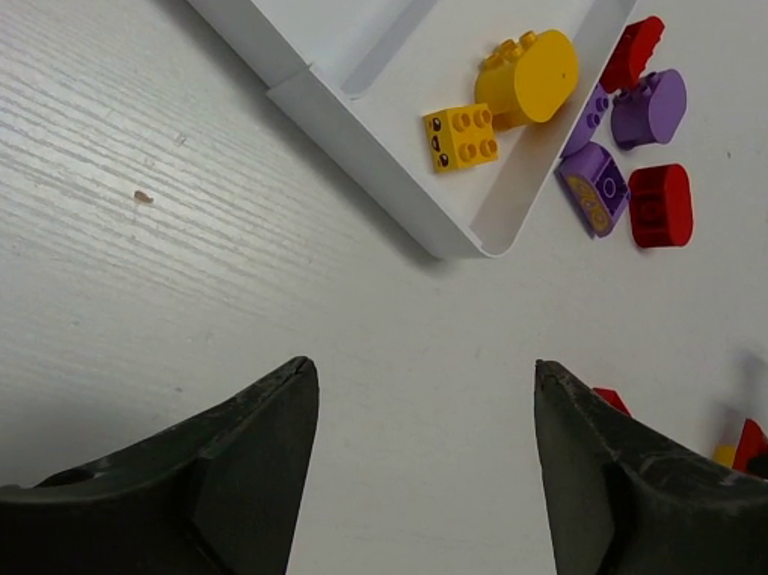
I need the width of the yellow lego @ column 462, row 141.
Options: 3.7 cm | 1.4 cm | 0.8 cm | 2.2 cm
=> 3.7 cm
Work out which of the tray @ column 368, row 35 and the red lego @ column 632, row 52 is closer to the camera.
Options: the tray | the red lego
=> the tray
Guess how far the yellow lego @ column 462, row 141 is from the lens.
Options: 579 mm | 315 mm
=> 315 mm
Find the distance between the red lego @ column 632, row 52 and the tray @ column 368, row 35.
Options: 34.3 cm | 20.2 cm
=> 20.2 cm
